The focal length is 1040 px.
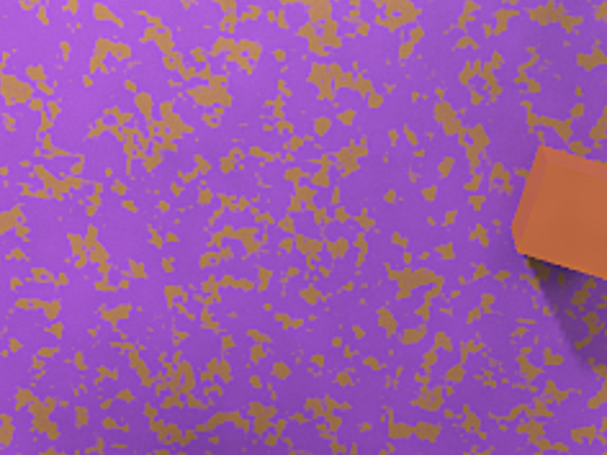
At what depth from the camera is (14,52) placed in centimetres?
31.0

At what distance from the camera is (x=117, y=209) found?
0.318 meters

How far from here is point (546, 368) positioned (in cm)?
31.4

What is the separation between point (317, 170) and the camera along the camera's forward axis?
0.307 metres

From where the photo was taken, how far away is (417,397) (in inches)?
12.66

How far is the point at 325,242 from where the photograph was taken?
0.313 meters

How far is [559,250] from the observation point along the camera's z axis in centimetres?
27.7

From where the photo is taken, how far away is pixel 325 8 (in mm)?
295

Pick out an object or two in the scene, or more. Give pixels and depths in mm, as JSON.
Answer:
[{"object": "block", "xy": [574, 212], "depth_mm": 274}]
